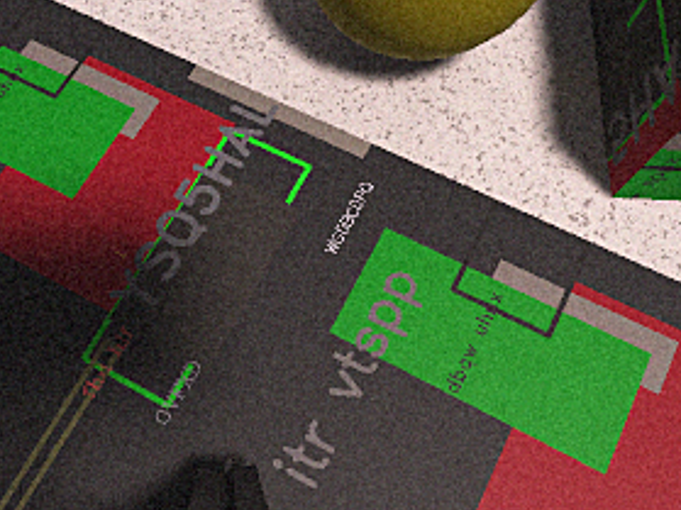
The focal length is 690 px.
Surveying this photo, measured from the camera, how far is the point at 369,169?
0.168 m

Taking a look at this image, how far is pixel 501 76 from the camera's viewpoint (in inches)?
8.04

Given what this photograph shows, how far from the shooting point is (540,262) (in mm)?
163

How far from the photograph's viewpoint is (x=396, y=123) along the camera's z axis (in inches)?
7.72

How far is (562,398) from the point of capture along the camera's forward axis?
5.96 inches

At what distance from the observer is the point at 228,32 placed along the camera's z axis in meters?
0.203

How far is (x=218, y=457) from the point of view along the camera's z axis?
0.460 feet

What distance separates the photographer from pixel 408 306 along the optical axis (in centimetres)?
15.6

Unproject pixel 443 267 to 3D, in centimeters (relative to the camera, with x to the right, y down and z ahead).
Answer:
(2.3, 0.3, 16.0)
